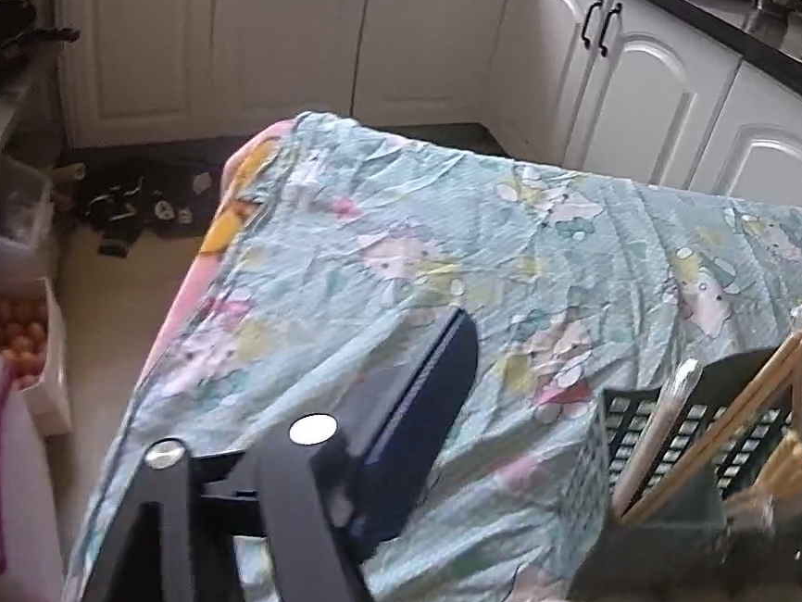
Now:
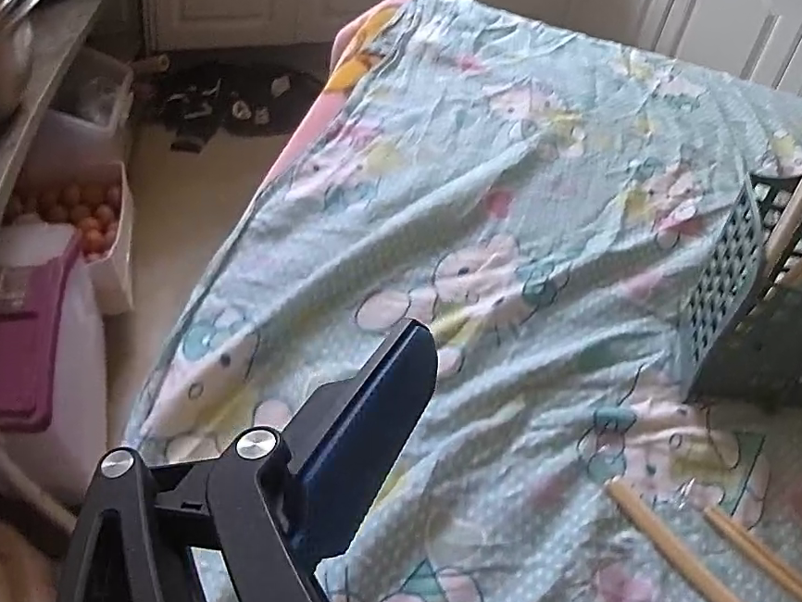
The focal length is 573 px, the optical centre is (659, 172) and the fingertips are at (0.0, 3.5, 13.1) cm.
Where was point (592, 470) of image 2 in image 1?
out of view
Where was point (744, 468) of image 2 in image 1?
out of view
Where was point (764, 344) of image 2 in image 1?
[635, 560]
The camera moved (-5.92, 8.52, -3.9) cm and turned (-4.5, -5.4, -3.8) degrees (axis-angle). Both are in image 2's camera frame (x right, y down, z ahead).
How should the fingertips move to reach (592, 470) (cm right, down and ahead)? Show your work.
In image 1: out of view, so can't triangulate
Estimated depth ≈ 26.4 cm
Right of the camera ≈ -3.5 cm
Down from the camera ≈ 15.3 cm
Offset = (right, down, depth) - fingertips = (-3.5, 15.3, 26.4) - (0.0, 3.5, 13.1) = (-3.5, 11.8, 13.3) cm
Between the fingers? no
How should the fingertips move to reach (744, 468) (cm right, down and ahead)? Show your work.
In image 1: out of view, so can't triangulate
Estimated depth ≈ 29.2 cm
Right of the camera ≈ 4.8 cm
Down from the camera ≈ 16.8 cm
Offset = (right, down, depth) - fingertips = (4.8, 16.8, 29.2) - (0.0, 3.5, 13.1) = (4.8, 13.3, 16.1) cm
Between the fingers? no
